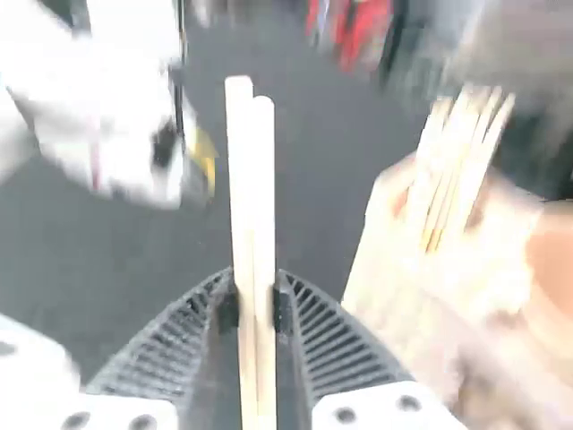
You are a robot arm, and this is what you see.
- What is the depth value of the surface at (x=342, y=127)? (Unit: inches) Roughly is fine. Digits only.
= 19
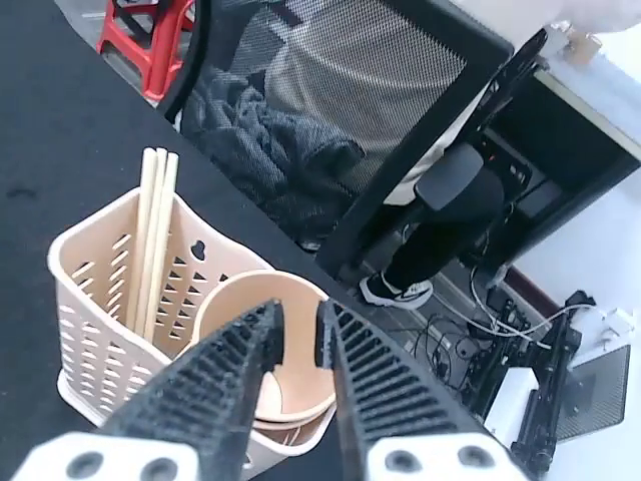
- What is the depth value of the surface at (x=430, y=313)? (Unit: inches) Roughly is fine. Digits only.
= 51
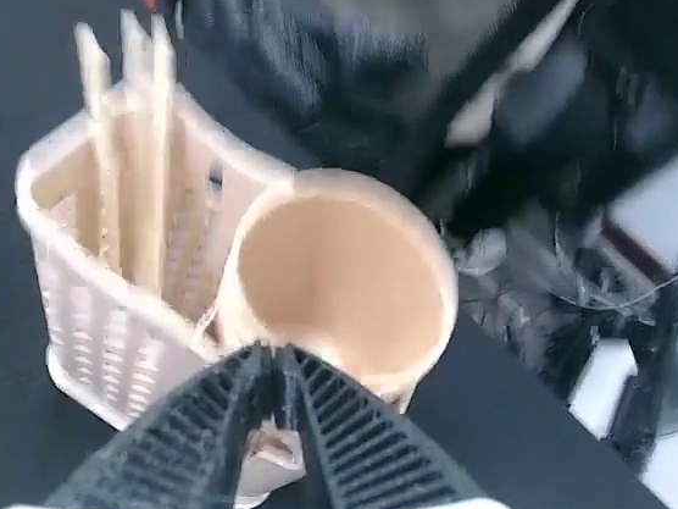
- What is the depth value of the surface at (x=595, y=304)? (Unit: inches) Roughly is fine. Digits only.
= 49
